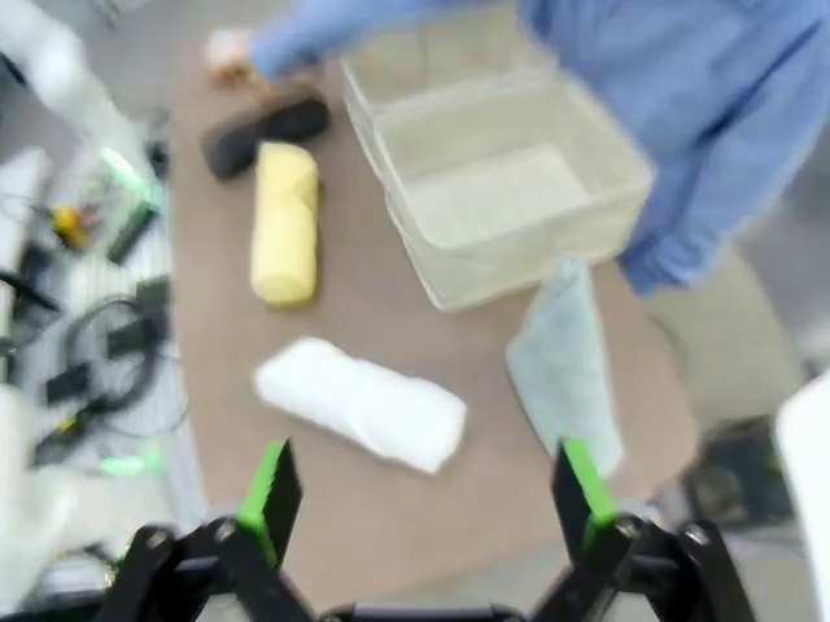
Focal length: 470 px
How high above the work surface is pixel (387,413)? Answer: 7.7 centimetres.
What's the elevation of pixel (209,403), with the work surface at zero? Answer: 0.0 centimetres.
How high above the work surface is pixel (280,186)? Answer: 7.9 centimetres.
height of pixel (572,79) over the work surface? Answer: 12.3 centimetres.
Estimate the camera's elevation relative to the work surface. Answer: 53.8 centimetres.
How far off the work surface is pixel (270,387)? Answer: 7.2 centimetres.
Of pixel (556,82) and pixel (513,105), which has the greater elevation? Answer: Pixel (556,82).
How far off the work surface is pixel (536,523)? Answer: 0.0 centimetres.
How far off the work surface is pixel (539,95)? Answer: 10.7 centimetres.
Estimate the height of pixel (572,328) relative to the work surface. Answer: 16.8 centimetres.
